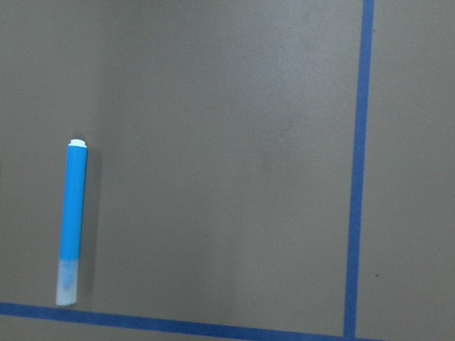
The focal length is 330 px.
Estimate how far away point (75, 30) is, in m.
0.295
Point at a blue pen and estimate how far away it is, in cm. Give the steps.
Position in the image: (76, 158)
Endpoints: (65, 305), (77, 139)
Size in pixels = √((77 - 65)² + (305 - 139)²) = 166 px
Real size ≈ 13.5 cm
Depth = focal length · real size / size in pixels = 330 · 13.5 / 166 = 26.8 cm
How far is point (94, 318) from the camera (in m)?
0.271
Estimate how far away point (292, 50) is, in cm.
29.3
